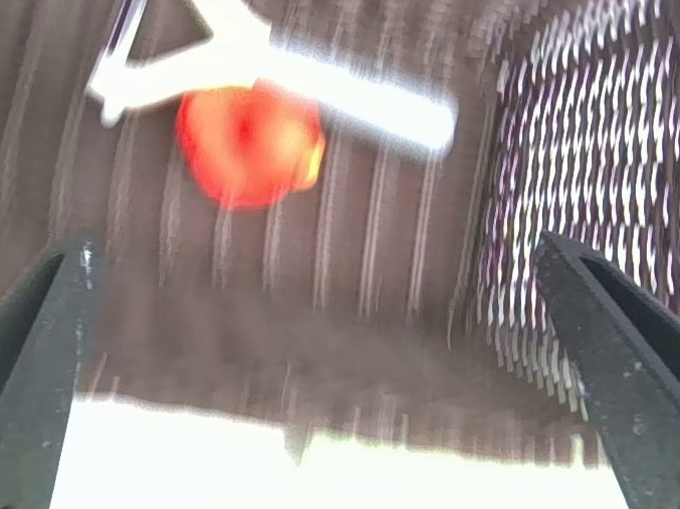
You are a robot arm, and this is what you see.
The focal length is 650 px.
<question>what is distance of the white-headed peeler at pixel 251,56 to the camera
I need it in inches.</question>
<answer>10.8 in</answer>
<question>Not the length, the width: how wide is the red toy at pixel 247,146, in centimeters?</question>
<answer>6.3 cm</answer>
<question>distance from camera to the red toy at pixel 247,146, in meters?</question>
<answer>0.272 m</answer>
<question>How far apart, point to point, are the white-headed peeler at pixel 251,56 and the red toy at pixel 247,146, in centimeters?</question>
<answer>3.8 cm</answer>
